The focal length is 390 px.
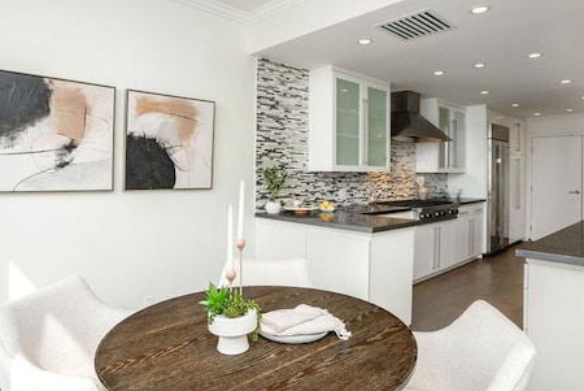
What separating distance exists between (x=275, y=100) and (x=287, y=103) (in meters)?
0.16

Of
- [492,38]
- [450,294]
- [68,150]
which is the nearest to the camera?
[68,150]

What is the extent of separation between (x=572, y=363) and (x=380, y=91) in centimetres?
332

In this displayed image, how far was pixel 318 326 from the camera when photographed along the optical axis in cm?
141

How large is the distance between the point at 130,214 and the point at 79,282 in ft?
3.59

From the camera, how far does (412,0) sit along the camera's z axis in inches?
93.0

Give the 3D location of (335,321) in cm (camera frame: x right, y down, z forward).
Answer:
(16, 45, 147)

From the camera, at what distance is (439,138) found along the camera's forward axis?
513 cm

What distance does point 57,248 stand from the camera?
8.41ft

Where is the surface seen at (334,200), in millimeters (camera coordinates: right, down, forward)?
(479, 47, 4487)

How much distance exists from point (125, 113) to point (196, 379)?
218 cm

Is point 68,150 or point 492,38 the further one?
point 492,38

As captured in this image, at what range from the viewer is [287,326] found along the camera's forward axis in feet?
4.60

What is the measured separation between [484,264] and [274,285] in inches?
183

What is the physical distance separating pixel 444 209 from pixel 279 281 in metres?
3.49

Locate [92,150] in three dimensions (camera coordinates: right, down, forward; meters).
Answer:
(-1.33, -0.31, 2.63)

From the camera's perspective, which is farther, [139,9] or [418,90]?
[418,90]

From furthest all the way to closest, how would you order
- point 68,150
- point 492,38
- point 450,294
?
1. point 450,294
2. point 492,38
3. point 68,150

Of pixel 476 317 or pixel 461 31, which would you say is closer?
pixel 476 317

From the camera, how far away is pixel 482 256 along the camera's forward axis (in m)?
6.26

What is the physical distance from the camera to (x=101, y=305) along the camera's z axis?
1848mm

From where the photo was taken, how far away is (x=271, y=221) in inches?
144

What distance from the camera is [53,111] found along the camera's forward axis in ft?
8.02
